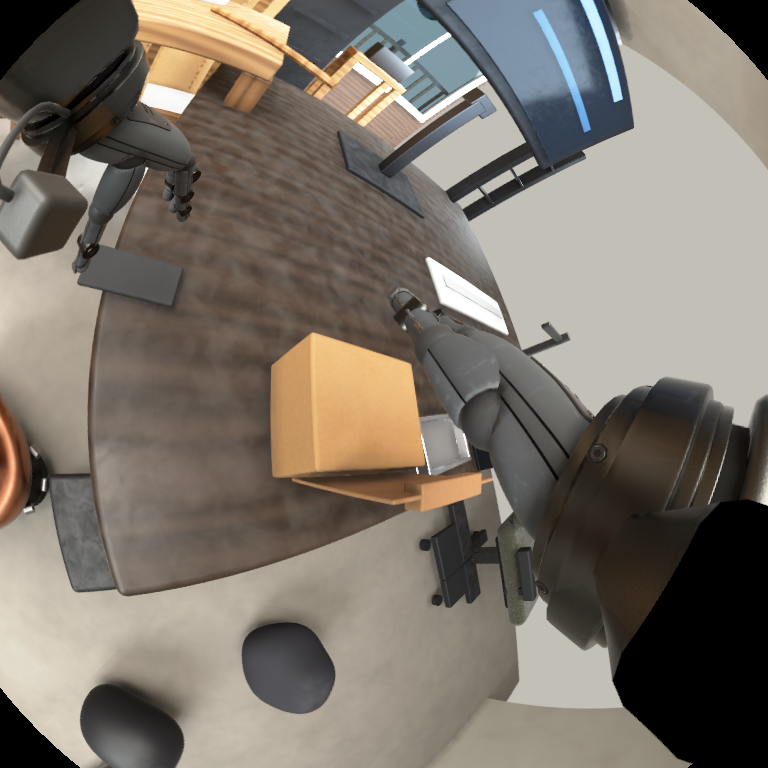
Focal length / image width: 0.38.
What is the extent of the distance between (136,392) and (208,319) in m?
0.125

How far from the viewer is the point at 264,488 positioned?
0.980 feet

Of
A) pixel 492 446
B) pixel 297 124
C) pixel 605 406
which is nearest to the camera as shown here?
pixel 605 406

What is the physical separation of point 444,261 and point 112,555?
1.062m

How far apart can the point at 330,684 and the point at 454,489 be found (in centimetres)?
92.0

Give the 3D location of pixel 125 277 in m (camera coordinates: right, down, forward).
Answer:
(-0.290, -0.120, 0.226)

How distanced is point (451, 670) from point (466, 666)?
8.36 inches

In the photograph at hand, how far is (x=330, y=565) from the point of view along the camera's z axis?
1056 millimetres

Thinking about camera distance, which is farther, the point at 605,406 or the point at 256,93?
the point at 256,93

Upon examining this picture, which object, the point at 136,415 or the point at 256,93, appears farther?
the point at 256,93

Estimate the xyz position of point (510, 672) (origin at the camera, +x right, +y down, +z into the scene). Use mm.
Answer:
(1234, 2815, 1693)

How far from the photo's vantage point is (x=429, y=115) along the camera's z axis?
1.859 meters

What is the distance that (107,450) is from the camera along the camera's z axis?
0.609 ft

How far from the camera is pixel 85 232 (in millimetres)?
96

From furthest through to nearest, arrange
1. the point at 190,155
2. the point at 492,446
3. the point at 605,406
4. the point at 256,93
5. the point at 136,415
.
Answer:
the point at 256,93
the point at 136,415
the point at 190,155
the point at 492,446
the point at 605,406

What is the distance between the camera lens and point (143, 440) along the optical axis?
0.217 metres

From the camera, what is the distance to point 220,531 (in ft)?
0.803

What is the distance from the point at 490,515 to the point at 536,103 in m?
2.512

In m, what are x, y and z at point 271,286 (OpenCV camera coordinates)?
(-0.163, -0.141, 0.390)

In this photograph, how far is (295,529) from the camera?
30.7 cm

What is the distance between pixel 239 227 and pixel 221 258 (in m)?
0.076

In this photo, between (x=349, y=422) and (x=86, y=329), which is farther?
(x=86, y=329)

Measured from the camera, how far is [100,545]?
0.389 metres
